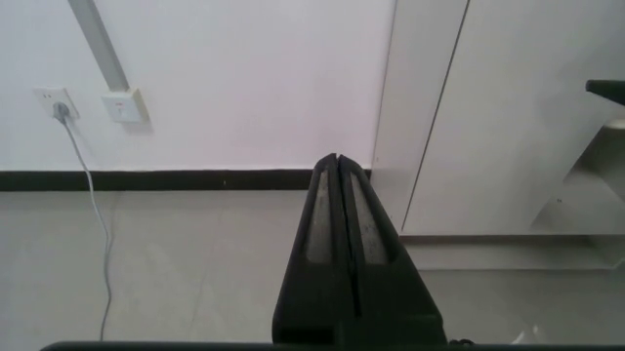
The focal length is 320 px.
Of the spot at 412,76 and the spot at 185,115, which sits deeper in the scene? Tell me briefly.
The spot at 185,115.

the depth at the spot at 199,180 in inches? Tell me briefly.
26.5 inches, roughly.

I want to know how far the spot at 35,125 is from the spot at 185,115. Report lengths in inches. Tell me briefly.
roughly 11.3 inches

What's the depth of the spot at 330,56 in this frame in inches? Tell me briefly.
Maybe 20.6 inches.

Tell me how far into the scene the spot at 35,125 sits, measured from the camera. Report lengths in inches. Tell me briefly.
Roughly 23.3 inches.

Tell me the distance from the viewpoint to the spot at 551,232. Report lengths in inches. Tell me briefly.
20.2 inches from the camera.

